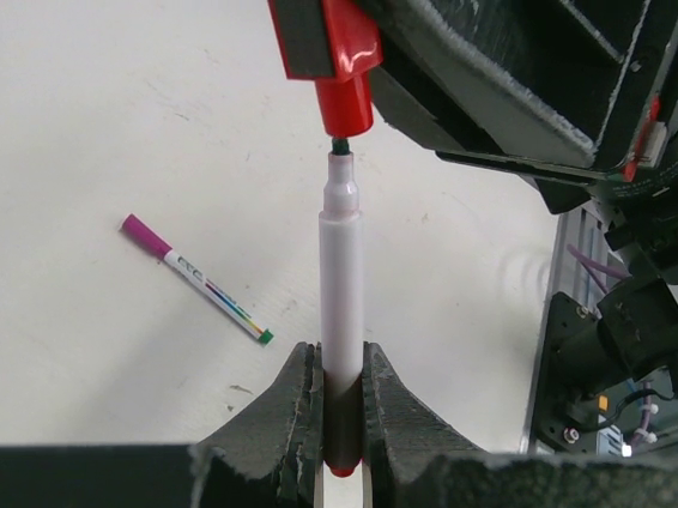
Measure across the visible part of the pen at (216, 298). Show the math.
True size ≈ 13.6 cm
Opposite edges: (125, 221), (267, 340)
Size in pixels = √((267 - 125)² + (340 - 221)²) = 185 px
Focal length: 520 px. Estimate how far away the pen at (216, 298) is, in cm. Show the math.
Depth = focal length · true size / size in pixels = 520 · 13.6 / 185 = 38.2 cm
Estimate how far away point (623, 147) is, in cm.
11.4
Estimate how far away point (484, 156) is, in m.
0.118
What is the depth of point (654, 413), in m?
0.565
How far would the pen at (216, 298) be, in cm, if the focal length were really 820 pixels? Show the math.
Depth = focal length · true size / size in pixels = 820 · 13.6 / 185 = 60.3 cm
